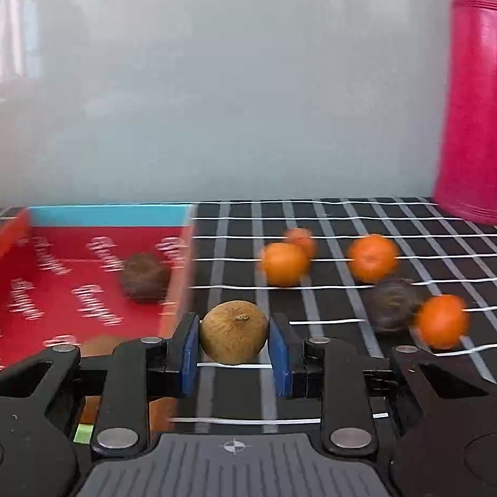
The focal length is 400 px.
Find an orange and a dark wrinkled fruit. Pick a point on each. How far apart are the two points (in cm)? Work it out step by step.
Orange: pixel (372, 255), depth ~ 32.5 cm
Dark wrinkled fruit: pixel (144, 277), depth ~ 31.1 cm
Difference in the image plane ~ 19.0 cm
Depth difference = 32.5 - 31.1 = 1.4 cm
Total distance = sqrt(difference in the image plane**2 + depth difference**2) = sqrt(19.0**2 + 1.4**2) = 19.1 cm
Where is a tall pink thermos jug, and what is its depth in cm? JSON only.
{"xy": [494, 108], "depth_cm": 39.6}
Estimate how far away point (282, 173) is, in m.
0.541
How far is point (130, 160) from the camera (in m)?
0.533
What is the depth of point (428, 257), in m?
0.378
